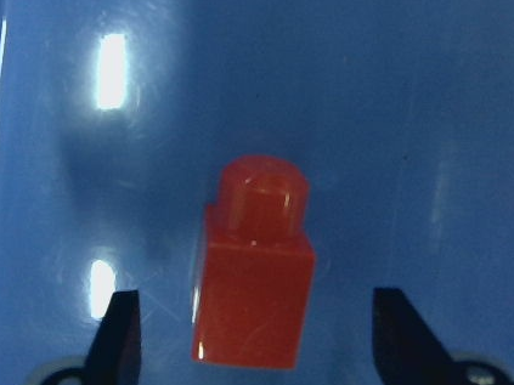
(1) Width of the red block please.
Solution: About 3.3 centimetres.
(2) Measure longest side of the red block.
Solution: About 6.4 centimetres.
(3) Guess how far the red block is from the lens.
Solution: About 16.7 centimetres.
(4) what depth is the blue tray at
Solution: About 18.1 centimetres.
